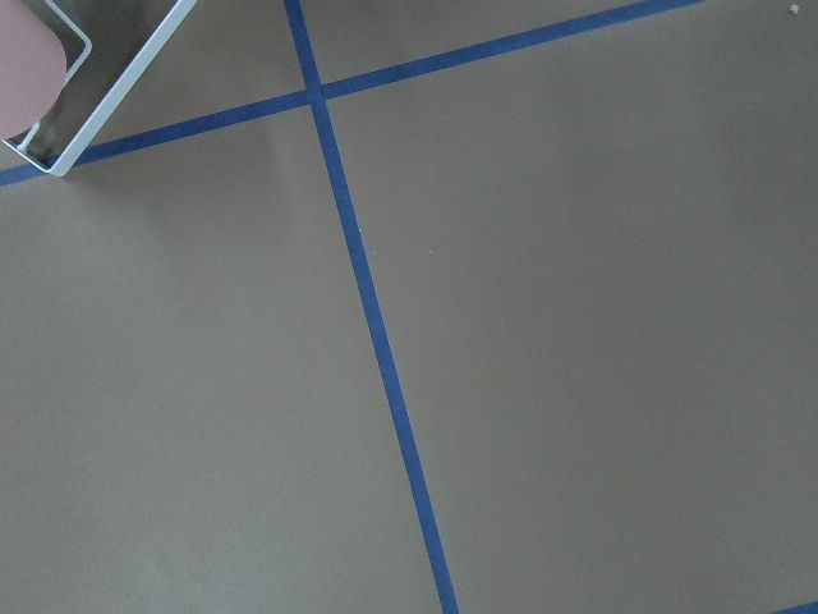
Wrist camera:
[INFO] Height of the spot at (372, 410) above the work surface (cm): 0.0
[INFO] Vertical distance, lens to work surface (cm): 37.9
